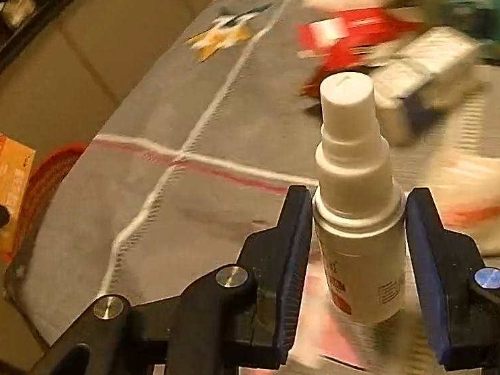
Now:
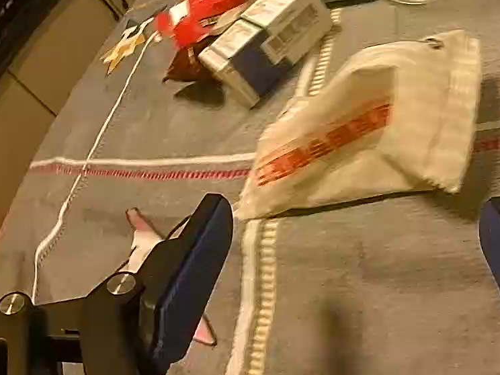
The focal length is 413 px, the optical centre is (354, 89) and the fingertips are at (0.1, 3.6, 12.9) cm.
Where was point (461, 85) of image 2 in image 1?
out of view
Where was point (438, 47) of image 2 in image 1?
out of view
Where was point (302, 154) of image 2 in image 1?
[492, 210]
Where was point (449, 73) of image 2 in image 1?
out of view
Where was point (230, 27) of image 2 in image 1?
[391, 63]
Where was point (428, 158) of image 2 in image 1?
out of view
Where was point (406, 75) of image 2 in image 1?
out of view
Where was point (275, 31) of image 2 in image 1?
[443, 81]
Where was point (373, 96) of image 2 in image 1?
out of view
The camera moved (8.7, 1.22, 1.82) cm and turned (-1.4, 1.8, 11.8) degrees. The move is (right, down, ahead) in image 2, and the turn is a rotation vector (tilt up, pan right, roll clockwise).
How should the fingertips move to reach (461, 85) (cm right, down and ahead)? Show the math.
Match in image 1: out of view, so can't triangulate
Estimated depth: about 15.5 cm
Right of the camera = (x - centre x) * depth / focal length = (461 - 354) * 15.5 / 413 = 4.0 cm
Down from the camera = (y - centre y) * depth / focal length = (85 - 89) * 15.5 / 413 = -0.2 cm
From the fingertips = (right, down, depth) - fingertips = (4.0, -0.2, 15.5) - (0.1, 3.6, 12.9) = (3.9, -3.8, 2.6) cm
Is that point where the fingertips would close? no
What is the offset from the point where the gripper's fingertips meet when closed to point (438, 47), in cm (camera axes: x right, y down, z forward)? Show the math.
Match in image 1: out of view, so can't triangulate
Estimated depth: about 16.4 cm
Right of the camera = (x - centre x) * depth / focal length = (438 - 354) * 16.4 / 413 = 3.3 cm
Down from the camera = (y - centre y) * depth / focal length = (47 - 89) * 16.4 / 413 = -1.7 cm
From the fingertips = (right, down, depth) - fingertips = (3.3, -1.7, 16.4) - (0.1, 3.6, 12.9) = (3.2, -5.3, 3.5) cm
Is that point where the fingertips would close? no
